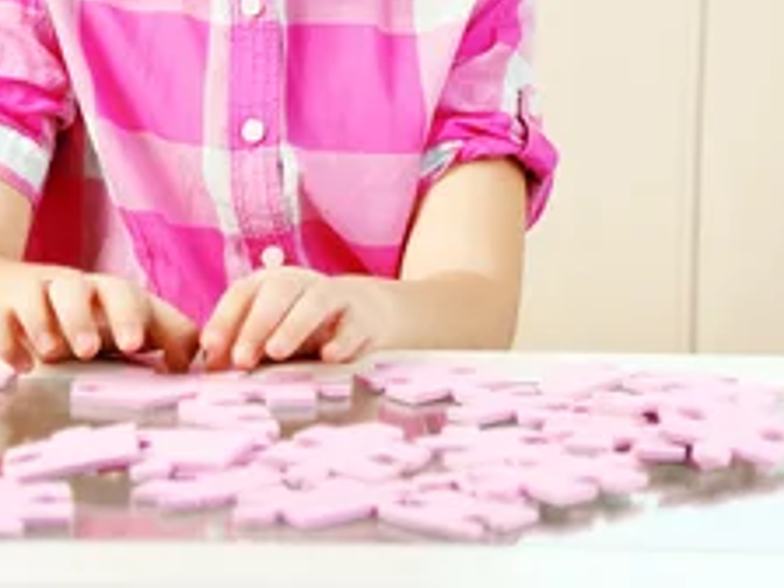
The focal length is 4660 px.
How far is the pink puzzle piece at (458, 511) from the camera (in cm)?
178.8
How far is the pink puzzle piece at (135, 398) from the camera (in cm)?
193.2
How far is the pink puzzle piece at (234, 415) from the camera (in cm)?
190.0
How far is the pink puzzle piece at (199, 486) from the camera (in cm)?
180.2
